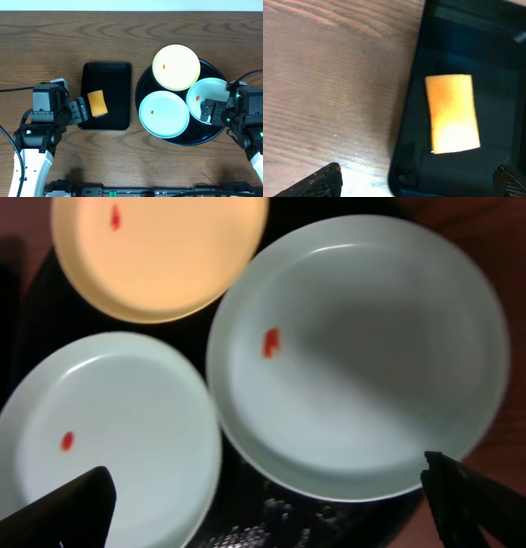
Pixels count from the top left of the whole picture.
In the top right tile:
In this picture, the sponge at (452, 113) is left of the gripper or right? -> Confirmed: right.
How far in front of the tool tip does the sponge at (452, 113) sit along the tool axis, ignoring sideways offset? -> 13.3 centimetres along the approach axis.
